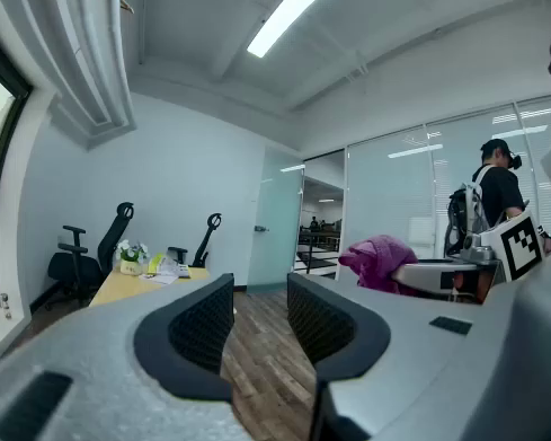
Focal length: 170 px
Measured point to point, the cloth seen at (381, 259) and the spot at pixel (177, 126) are 251 centimetres apart.
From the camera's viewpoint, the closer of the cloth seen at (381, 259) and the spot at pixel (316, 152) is the cloth seen at (381, 259).
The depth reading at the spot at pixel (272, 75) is 226 centimetres.
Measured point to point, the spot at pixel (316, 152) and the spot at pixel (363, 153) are 92 centimetres apart.
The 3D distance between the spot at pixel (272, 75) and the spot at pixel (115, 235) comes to 317 centimetres.
